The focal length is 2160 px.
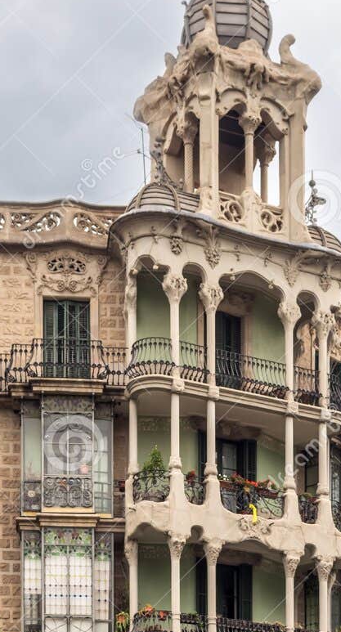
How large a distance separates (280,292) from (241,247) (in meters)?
1.66

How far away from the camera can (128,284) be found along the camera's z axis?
53966 mm

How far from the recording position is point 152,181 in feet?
180

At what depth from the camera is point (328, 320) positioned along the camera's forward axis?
56.6 m

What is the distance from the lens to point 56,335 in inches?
2169

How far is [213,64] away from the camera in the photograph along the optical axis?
56320 millimetres

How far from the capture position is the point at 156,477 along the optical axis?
173 feet

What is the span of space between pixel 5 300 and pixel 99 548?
6962mm

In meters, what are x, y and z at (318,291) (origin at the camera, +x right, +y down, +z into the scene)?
(3.88, -0.64, 56.56)

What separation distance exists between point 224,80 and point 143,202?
15.4 ft

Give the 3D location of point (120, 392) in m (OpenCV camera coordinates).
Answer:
(-1.25, 1.92, 53.91)

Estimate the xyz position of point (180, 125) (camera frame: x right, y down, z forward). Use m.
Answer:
(0.26, -5.06, 57.38)

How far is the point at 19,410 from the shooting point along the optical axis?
2128 inches

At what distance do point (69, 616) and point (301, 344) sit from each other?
1056 cm

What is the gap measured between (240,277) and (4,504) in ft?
27.8

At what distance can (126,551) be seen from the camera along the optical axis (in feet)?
172

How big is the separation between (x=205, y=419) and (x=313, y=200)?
23.9 ft

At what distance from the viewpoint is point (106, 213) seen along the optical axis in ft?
183
